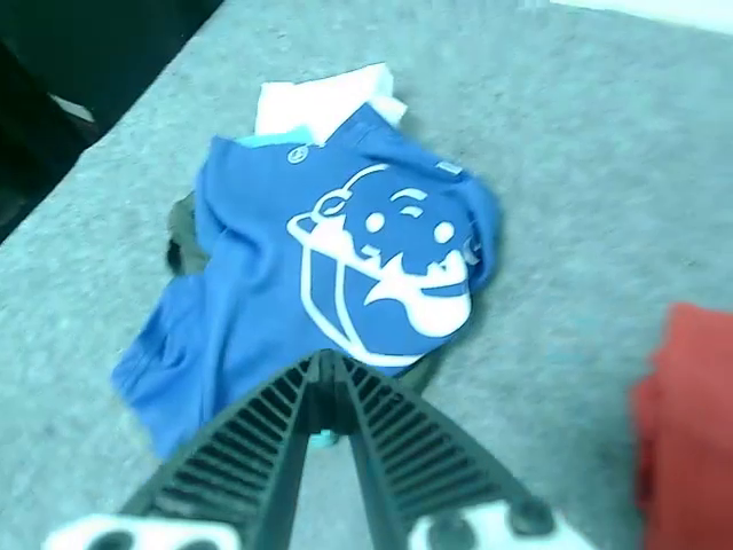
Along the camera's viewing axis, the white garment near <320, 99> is 40.8 centimeters out.
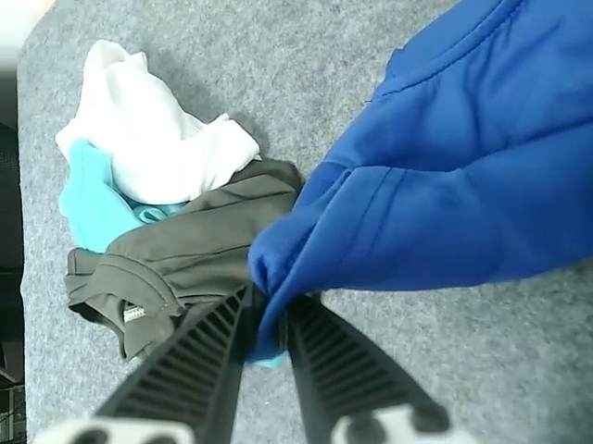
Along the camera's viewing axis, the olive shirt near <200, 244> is 24.1 centimeters out.
